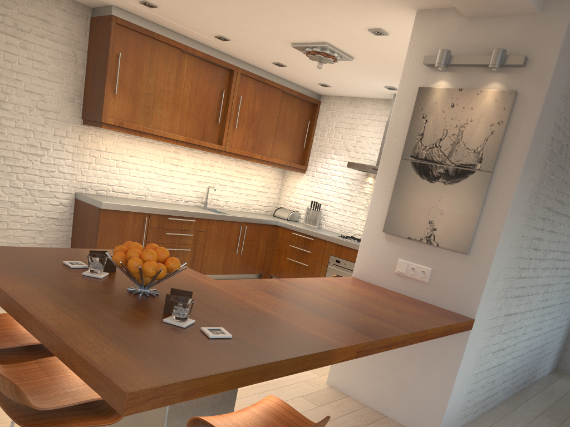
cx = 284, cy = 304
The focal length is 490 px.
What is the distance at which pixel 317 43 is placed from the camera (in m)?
4.57

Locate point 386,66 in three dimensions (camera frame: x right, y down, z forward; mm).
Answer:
(1030, -2403, 4918)

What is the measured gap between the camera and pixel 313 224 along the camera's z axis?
7.34 m

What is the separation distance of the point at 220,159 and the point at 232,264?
1.49 m

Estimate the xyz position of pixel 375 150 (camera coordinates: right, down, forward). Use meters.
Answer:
(1.24, -2.11, 6.67)

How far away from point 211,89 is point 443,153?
12.1 ft

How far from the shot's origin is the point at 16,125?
487 centimetres

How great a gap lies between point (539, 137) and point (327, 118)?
466cm

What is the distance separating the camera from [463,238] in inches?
124

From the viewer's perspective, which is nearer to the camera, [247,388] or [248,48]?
[247,388]

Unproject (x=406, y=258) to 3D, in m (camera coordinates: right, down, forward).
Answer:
(0.86, -0.32, 3.47)

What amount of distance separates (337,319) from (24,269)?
1.49m

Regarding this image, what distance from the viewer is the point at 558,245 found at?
4095 millimetres

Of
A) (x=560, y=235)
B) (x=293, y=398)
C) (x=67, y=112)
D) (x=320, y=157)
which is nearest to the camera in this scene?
(x=293, y=398)

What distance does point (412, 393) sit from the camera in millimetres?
3491

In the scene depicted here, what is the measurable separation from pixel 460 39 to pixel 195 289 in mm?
2365

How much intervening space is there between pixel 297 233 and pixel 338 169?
1155mm

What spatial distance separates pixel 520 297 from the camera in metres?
3.76

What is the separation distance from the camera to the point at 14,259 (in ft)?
7.65

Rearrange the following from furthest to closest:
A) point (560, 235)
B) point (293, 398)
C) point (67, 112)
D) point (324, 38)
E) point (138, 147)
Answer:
point (138, 147), point (67, 112), point (324, 38), point (560, 235), point (293, 398)

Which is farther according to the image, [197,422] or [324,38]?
[324,38]

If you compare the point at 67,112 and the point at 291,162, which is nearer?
the point at 67,112

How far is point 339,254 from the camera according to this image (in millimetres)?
6443
